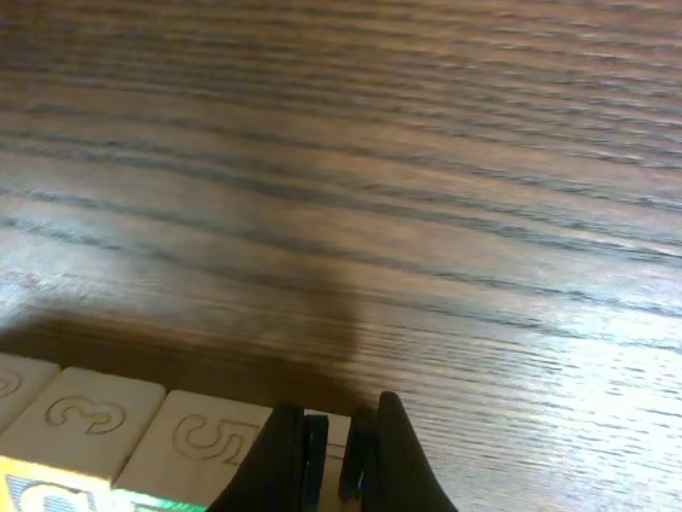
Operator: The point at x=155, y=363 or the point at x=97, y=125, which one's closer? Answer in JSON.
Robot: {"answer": "point at x=97, y=125"}
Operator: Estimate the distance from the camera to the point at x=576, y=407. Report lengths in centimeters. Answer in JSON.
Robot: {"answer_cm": 11.1}
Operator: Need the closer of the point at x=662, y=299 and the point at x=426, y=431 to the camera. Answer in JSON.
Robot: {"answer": "point at x=662, y=299"}
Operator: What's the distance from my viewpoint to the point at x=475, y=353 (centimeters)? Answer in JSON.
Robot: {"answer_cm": 10.7}
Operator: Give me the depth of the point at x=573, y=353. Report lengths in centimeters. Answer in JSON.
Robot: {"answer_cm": 10.5}
